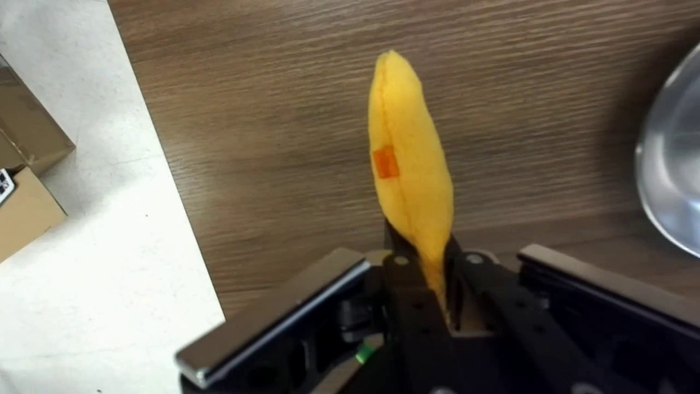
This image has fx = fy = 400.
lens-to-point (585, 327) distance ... 4 in
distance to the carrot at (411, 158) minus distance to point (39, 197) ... -32 in
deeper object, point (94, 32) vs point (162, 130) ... point (94, 32)
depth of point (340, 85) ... 9 in
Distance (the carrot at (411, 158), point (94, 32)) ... 42 in
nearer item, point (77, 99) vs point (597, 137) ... point (597, 137)
